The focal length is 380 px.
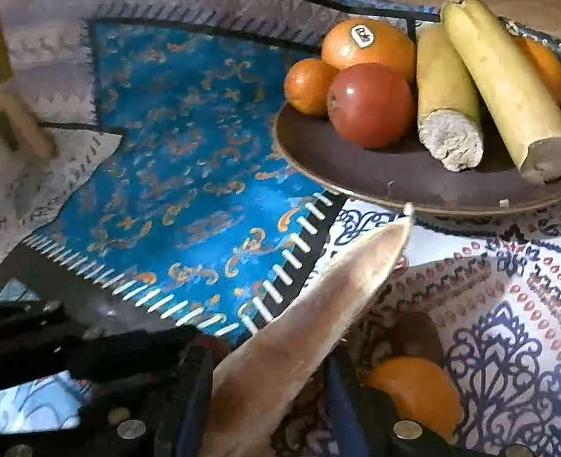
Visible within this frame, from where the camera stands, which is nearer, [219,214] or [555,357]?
[555,357]

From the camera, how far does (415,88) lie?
213 mm

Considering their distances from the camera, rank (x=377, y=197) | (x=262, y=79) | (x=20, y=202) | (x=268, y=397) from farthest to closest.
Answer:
(x=20, y=202), (x=262, y=79), (x=377, y=197), (x=268, y=397)

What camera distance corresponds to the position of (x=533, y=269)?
0.455 feet

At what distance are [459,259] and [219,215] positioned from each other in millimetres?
134

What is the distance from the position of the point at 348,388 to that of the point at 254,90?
0.848 ft

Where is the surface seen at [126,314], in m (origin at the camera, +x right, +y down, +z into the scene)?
(-0.080, 0.043, 0.183)

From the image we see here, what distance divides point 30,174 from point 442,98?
37.2cm

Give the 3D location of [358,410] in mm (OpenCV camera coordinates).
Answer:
(19, 43, 82)

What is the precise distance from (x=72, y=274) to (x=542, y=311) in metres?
0.253

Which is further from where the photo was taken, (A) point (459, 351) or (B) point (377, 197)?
(B) point (377, 197)

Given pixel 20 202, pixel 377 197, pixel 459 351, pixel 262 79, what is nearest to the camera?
pixel 459 351

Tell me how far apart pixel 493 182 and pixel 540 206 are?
0.041 meters

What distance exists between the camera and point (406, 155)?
0.654 ft

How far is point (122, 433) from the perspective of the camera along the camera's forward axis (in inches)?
2.71

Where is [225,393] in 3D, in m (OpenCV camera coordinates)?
(-0.018, 0.053, 0.114)

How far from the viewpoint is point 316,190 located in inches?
8.35

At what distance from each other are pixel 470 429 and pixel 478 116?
5.57 inches

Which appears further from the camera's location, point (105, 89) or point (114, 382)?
point (105, 89)

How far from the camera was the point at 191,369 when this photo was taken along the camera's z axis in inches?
3.82

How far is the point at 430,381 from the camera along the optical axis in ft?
0.331

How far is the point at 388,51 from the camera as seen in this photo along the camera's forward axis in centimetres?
21.0

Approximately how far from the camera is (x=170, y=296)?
0.185 metres
